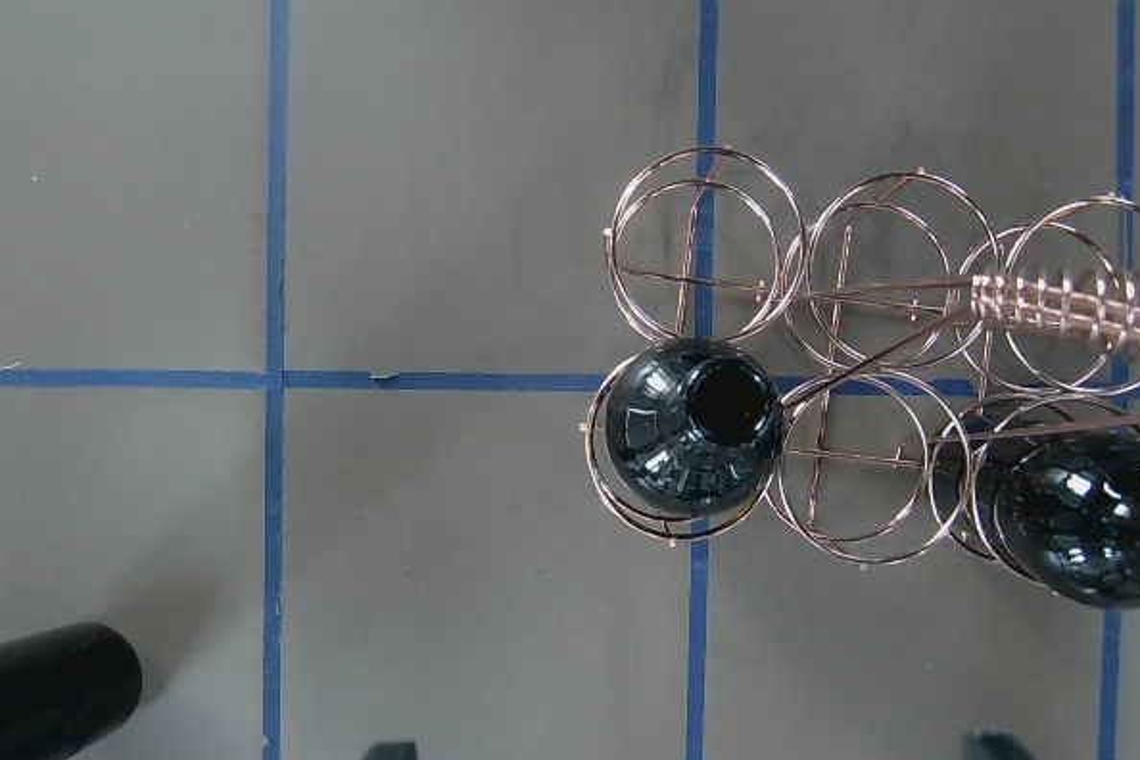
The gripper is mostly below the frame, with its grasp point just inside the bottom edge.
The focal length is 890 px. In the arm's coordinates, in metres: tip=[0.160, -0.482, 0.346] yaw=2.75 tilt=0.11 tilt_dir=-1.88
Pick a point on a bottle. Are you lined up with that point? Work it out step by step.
Bottle: pixel (693, 407)
Where the gripper would land: (648, 541)
Error right in the picture ~ 0.009 m
Error up in the picture ~ 0.065 m
Picture right, in the arm's axes = (cos(yaw), sin(yaw)) = (cos(2.75), sin(2.75)) = (-0.924, 0.382)
Picture up, in the arm's axes = (-sin(yaw), cos(yaw)) = (-0.382, -0.924)
Move = error right * picture right + error up * picture up = 0.009 * (-0.924, 0.382) + 0.065 * (-0.382, -0.924) = (-0.033, -0.057) m
Target = tip + move = (0.160, -0.482) + (-0.033, -0.057) = (0.127, -0.539) m
Distance to move = sqrt((-0.033)**2 + (-0.057)**2) = 0.066 m
Lined up (within 0.02 m)? 0.066 >= 0.02, so no
